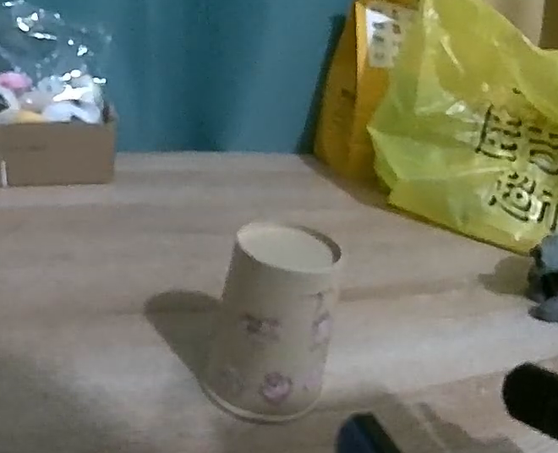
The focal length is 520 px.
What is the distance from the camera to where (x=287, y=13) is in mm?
597

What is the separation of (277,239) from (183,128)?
43.0 centimetres

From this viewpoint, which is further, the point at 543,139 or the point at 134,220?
the point at 543,139

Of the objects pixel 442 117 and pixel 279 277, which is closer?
pixel 279 277

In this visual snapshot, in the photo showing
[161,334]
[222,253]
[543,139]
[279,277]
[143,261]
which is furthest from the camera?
[543,139]

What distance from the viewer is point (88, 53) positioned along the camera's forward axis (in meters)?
0.537

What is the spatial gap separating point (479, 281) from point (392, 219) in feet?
0.414

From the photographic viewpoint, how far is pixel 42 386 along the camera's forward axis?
236mm

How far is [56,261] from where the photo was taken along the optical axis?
0.352 m

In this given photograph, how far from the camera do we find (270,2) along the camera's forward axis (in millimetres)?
585

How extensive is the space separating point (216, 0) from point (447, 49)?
0.894 ft

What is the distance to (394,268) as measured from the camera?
1.421ft

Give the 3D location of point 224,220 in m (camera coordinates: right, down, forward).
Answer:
(-0.049, -0.006, 0.468)

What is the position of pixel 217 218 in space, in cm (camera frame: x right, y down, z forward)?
(-5.5, -0.7, 46.6)

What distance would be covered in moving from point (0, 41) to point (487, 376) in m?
0.526

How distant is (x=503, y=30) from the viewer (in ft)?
1.492

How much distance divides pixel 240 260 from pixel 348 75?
1.444ft

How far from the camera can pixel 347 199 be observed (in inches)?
22.39

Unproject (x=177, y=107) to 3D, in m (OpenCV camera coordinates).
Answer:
(-0.122, -0.150, 0.632)

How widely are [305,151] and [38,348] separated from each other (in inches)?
19.94

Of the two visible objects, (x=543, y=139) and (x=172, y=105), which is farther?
(x=172, y=105)

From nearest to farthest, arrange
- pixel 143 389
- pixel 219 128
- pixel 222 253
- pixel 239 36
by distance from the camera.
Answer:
pixel 143 389 < pixel 222 253 < pixel 239 36 < pixel 219 128

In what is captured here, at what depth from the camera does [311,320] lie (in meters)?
0.237
